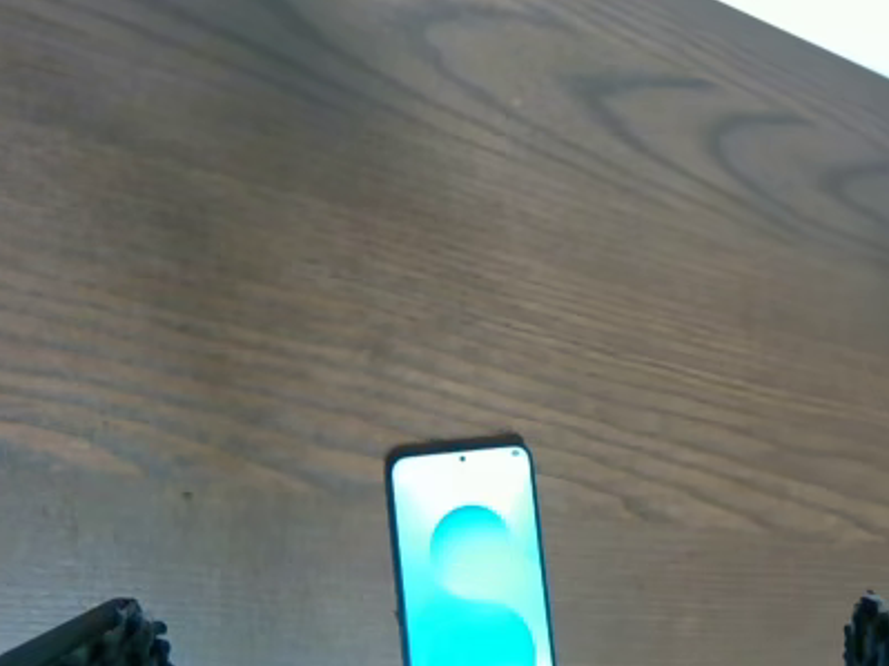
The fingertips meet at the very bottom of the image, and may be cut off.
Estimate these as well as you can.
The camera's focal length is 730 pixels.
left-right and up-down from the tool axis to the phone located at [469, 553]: 2 cm left, then 15 cm down.
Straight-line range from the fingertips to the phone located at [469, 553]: 26 cm.
